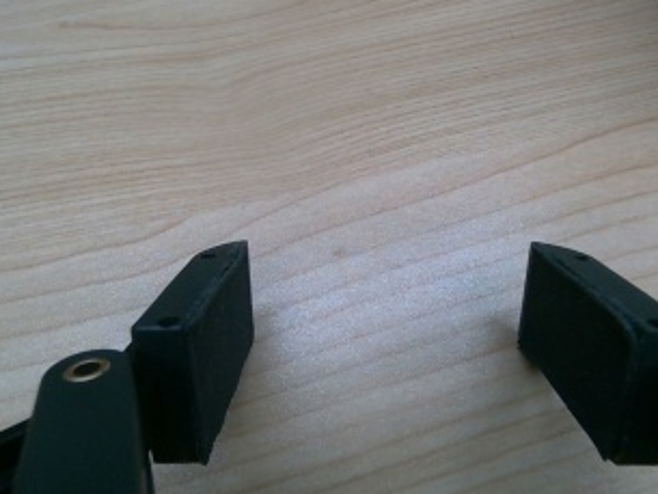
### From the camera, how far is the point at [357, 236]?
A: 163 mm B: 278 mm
A: 163 mm

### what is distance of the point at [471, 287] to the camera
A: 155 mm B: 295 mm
A: 155 mm

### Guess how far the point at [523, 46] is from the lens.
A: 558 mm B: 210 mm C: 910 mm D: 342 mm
B: 210 mm

